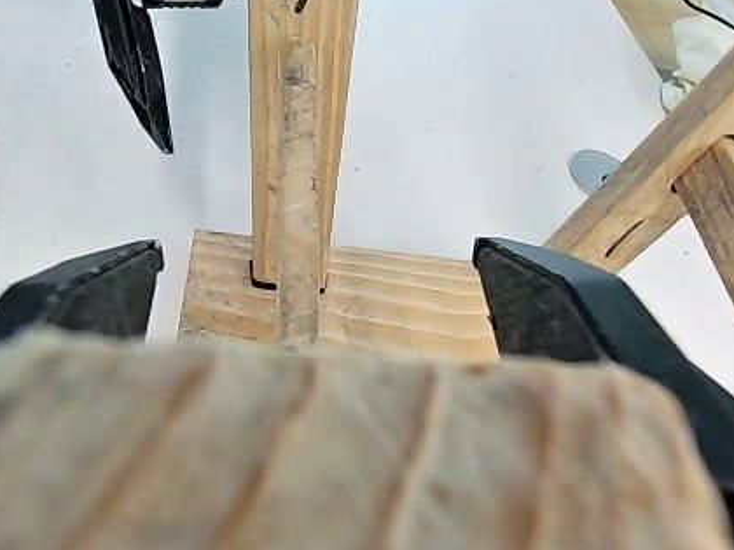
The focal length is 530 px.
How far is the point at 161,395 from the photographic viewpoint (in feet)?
0.20

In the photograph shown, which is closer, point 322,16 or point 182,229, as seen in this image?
point 322,16

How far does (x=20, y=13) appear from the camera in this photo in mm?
337

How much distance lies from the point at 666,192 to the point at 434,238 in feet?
0.47

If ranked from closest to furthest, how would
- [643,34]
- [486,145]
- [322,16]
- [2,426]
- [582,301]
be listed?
[2,426] → [582,301] → [322,16] → [486,145] → [643,34]

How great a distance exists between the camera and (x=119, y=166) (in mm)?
300

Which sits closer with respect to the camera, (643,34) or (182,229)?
(182,229)

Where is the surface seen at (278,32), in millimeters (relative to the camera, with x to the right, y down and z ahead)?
(-26, -71, 149)

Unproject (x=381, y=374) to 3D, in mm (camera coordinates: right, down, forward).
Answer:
(2, 12, 68)

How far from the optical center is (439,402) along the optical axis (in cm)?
6.5

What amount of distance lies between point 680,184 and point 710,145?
0.68 inches

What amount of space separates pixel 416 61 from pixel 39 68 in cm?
29.1

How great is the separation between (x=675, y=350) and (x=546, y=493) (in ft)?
0.09

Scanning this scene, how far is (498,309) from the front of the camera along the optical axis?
10.4 centimetres

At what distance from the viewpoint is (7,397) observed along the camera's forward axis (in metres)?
0.06

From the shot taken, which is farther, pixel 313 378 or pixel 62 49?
pixel 62 49

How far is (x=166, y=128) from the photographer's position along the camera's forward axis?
222 millimetres

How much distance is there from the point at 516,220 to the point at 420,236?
79mm

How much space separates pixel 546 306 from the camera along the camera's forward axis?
0.08m

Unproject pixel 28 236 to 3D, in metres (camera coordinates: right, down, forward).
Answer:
(-0.177, -0.020, 0.260)

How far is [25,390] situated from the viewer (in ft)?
0.19

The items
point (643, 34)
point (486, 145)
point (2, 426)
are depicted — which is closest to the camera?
point (2, 426)
